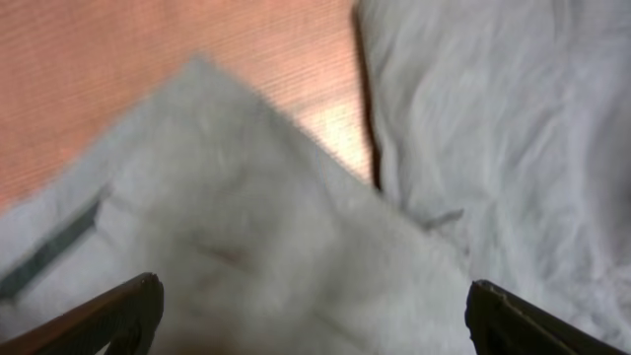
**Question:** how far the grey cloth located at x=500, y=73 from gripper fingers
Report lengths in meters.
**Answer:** 0.238 m

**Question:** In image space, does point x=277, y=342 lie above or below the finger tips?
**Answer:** below

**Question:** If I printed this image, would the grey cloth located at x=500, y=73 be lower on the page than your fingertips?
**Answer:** no

